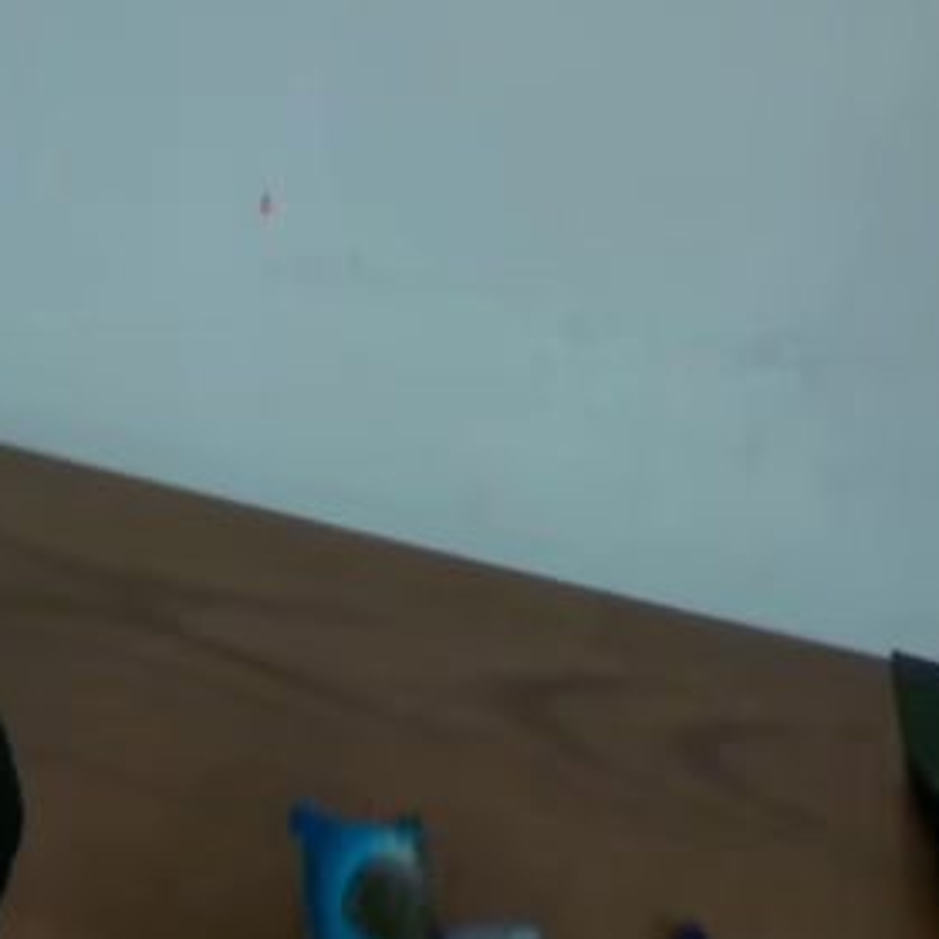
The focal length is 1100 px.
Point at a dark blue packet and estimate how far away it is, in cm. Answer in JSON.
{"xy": [363, 869], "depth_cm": 37.9}
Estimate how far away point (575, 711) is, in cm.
52.5
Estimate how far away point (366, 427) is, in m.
0.641
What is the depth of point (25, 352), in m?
0.661
